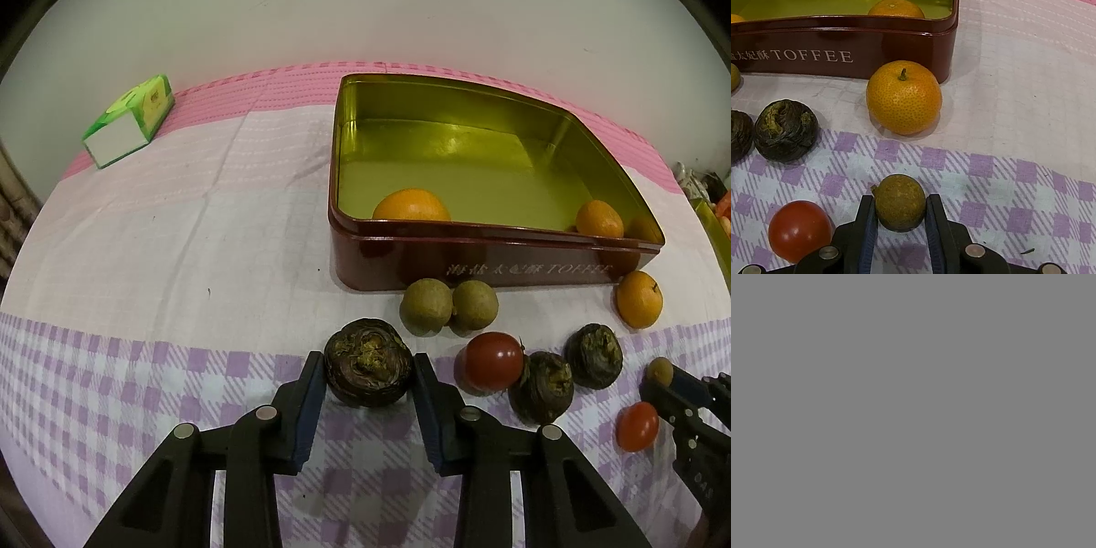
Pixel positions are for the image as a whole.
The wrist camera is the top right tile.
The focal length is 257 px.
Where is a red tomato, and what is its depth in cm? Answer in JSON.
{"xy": [799, 231], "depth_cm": 10.1}
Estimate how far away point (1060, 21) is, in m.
0.20
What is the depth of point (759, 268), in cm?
6.7
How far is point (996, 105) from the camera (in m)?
0.16
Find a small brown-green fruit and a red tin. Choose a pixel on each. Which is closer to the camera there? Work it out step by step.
Small brown-green fruit: at (900, 202), depth ≈ 10.9 cm
Red tin: at (818, 56), depth ≈ 15.4 cm
Comparison: 10.9 < 15.4
Closer to the camera: small brown-green fruit
